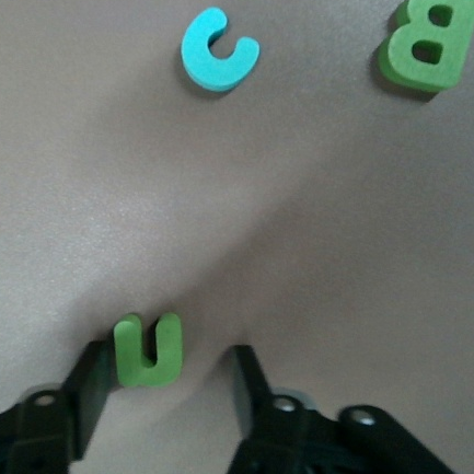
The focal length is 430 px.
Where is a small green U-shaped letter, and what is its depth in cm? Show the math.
Position in the image: (136, 370)
Endpoints: (115, 349), (182, 349)
Span in pixels = 182 - 115 = 67 px
Real span: about 2.3 cm
Depth = focal length * real span / span in pixels = 430 * 2.3 / 67 = 14.8 cm
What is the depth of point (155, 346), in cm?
15.4
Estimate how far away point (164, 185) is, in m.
0.150
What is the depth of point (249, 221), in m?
0.150
